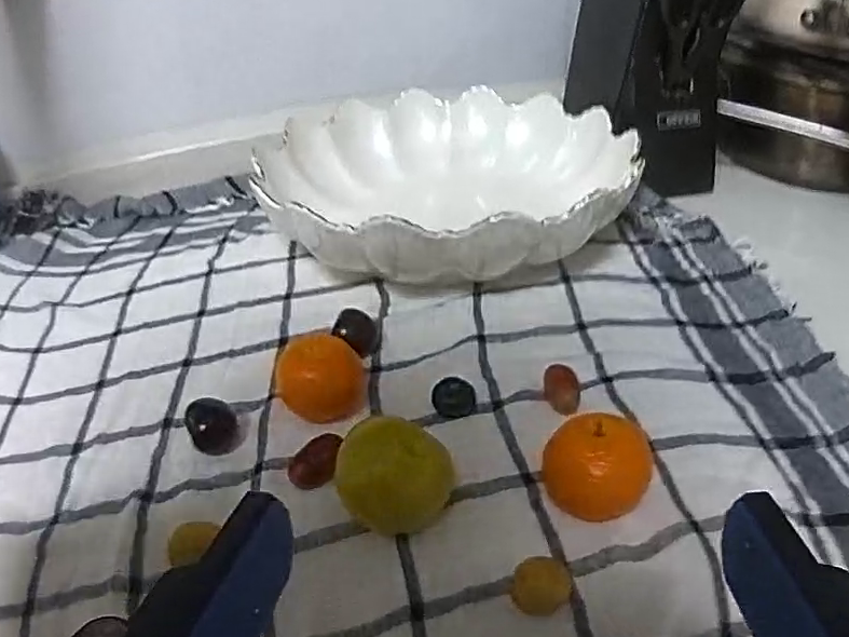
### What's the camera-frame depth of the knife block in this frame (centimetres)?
50

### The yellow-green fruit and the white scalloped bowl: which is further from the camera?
white scalloped bowl

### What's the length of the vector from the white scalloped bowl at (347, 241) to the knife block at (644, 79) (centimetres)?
28

